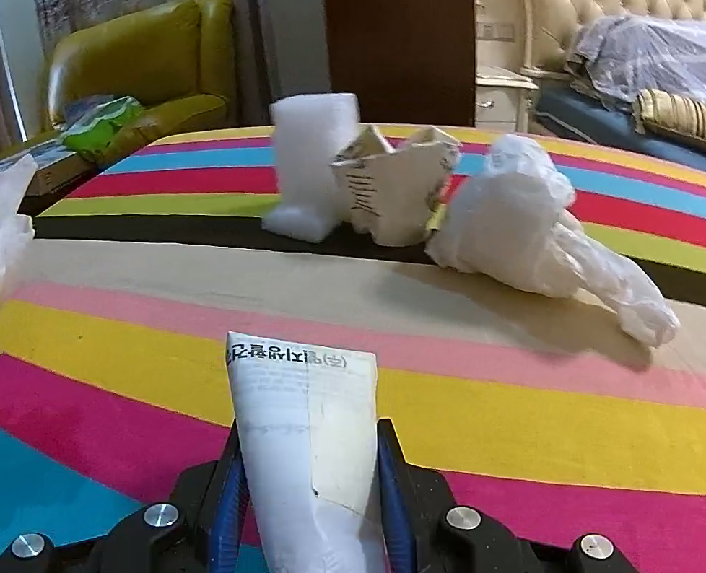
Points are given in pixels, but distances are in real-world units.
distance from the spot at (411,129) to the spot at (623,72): 133 centimeters
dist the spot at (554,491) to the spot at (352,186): 20 centimeters
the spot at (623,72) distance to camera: 126 centimeters
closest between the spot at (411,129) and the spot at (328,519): the spot at (328,519)
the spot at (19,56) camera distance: 130 centimeters
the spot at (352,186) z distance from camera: 26 centimeters
